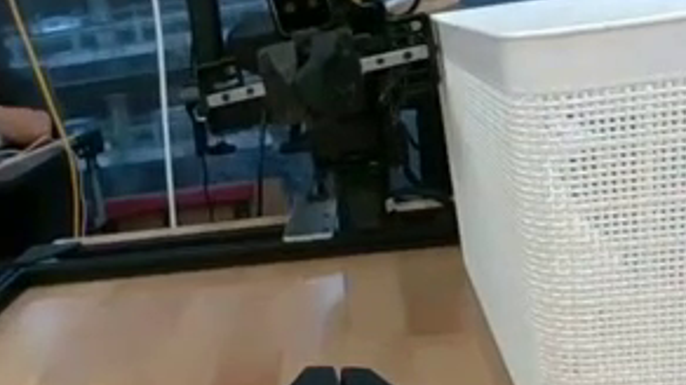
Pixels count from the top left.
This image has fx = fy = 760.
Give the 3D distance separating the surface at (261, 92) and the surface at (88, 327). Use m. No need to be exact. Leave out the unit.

0.25

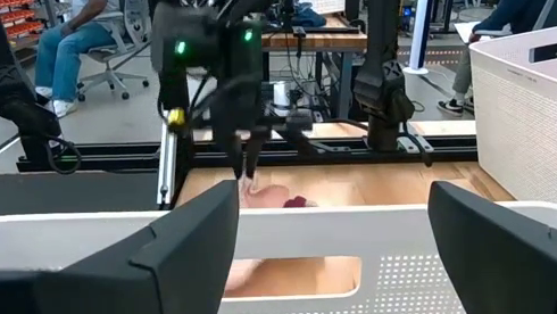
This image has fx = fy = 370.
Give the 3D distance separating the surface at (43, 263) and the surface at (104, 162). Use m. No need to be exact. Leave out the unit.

0.52

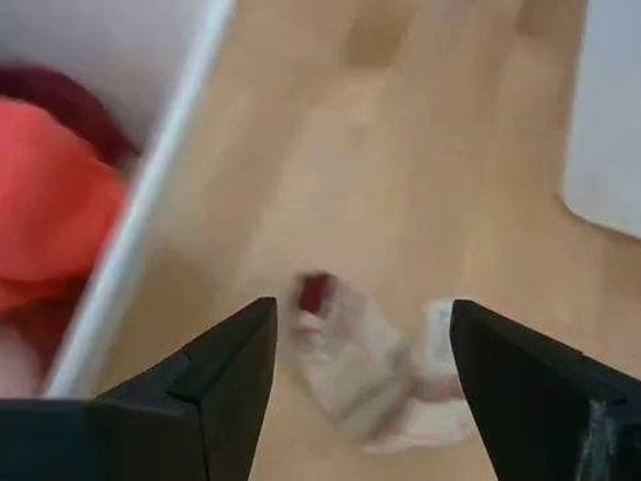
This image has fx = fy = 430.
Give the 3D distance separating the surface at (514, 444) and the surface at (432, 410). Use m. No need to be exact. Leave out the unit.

0.19

